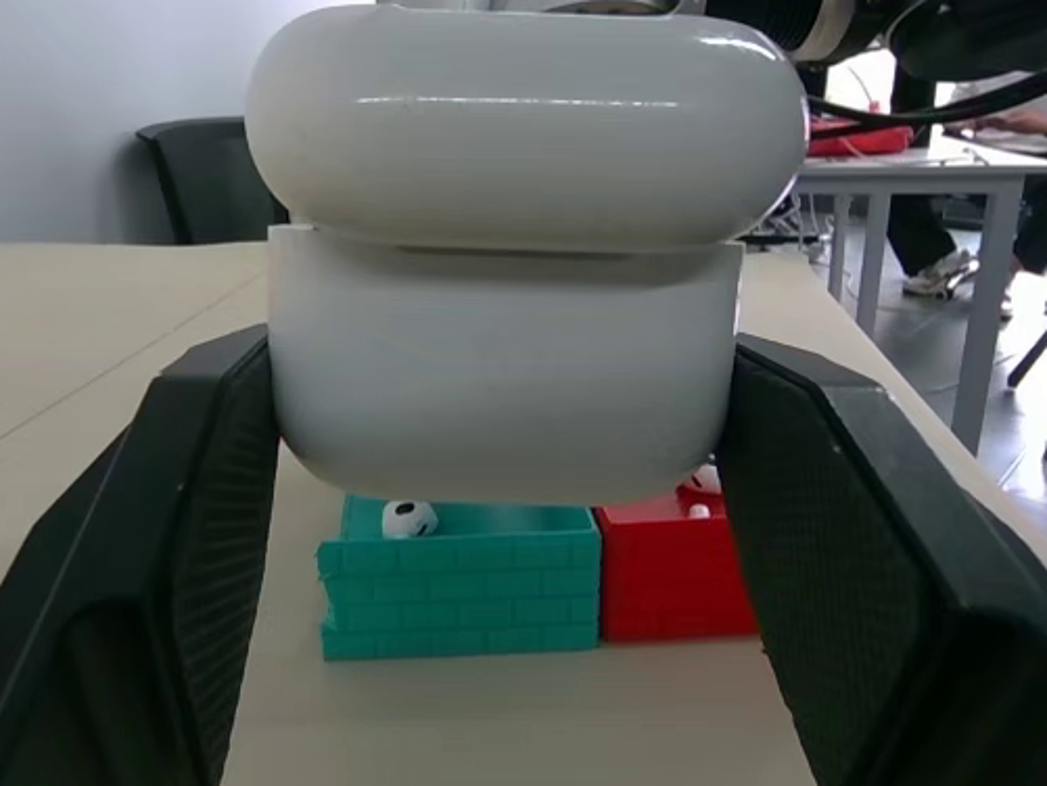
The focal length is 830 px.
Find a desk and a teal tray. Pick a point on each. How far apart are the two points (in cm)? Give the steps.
Desk: at (5, 423), depth ≈ 39.3 cm
Teal tray: at (462, 584), depth ≈ 21.4 cm
Offset in the image plane ≈ 21.5 cm
Depth offset = 39.3 - 21.4 = 17.9 cm
Straight-line distance = √(offset in the image plane² + depth offset²) = √(21.5² + 17.9²) = 28.0 cm
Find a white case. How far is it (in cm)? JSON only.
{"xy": [510, 237], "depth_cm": 7.9}
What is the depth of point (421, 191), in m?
0.076
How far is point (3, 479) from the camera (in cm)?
33.6
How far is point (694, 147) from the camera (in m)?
0.074
